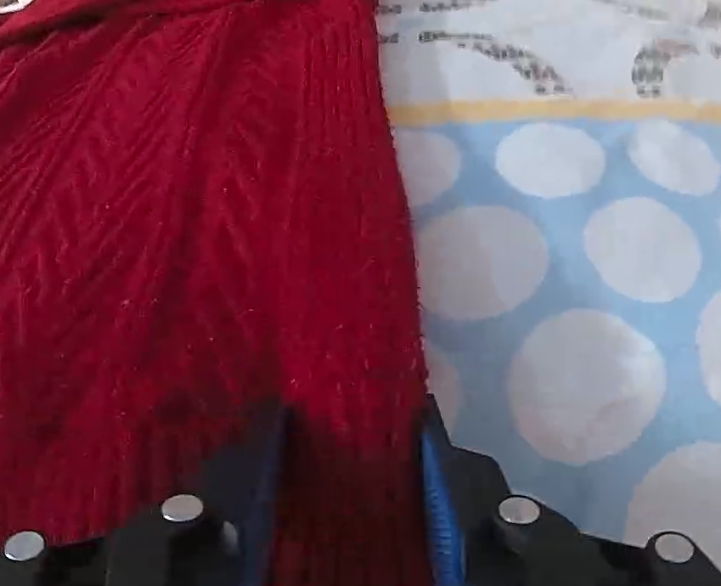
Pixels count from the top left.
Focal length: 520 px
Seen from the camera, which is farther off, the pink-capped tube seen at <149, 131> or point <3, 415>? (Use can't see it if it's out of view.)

can't see it

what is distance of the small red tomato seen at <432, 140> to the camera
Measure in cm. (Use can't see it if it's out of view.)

can't see it

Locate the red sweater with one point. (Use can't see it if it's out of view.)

<105, 216>

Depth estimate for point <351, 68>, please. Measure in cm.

Looks like 23 cm.

